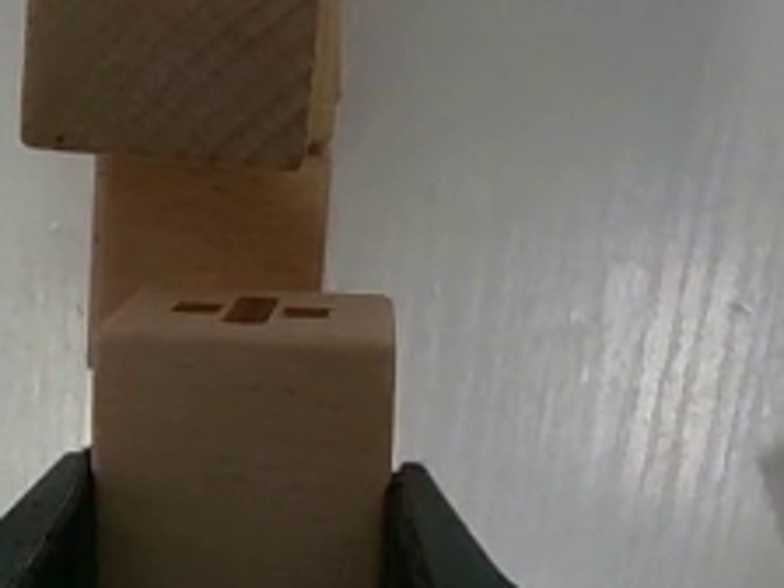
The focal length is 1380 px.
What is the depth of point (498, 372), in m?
0.253
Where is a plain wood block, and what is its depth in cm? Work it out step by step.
Pixel: (176, 225)
Endpoints: (91, 248), (322, 244)
Apparent size = √((322 - 91)² + (248 - 244)²) = 231 px
Real size ≈ 2.9 cm
Depth = focal length · real size / apparent size = 1380 · 2.9 / 231 = 17.3 cm
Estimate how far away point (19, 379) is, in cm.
25.5
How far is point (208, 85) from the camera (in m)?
0.141
